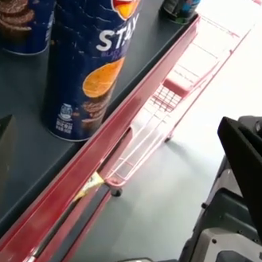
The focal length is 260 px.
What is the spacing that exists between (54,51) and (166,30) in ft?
1.060

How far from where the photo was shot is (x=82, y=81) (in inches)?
8.31

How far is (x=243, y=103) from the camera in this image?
2.351 m

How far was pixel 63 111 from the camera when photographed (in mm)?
234

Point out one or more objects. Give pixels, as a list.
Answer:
- red wire cart (180,76)

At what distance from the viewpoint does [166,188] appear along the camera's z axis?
1.470 meters

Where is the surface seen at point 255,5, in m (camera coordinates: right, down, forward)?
(0.463, -0.471, 1.047)

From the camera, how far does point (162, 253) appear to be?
1.224 m

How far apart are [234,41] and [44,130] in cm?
95.3

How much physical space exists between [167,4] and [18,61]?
13.34 inches

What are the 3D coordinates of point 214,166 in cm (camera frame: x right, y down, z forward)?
(52.0, 23.0, 173.2)

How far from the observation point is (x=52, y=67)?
21.3cm

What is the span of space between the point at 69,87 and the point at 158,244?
119.1cm

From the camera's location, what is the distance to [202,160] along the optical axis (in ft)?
5.680

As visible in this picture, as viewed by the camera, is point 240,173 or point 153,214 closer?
point 240,173

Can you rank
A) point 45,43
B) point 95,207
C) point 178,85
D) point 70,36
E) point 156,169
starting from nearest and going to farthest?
point 70,36 < point 45,43 < point 178,85 < point 95,207 < point 156,169

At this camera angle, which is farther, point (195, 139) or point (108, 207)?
point (195, 139)

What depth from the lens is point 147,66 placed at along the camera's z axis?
385 mm
